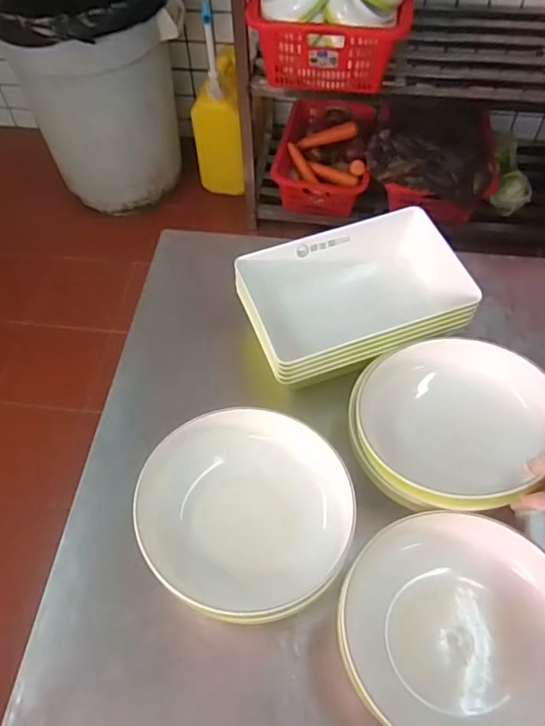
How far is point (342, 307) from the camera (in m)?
0.78
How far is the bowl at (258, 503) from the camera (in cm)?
64.8
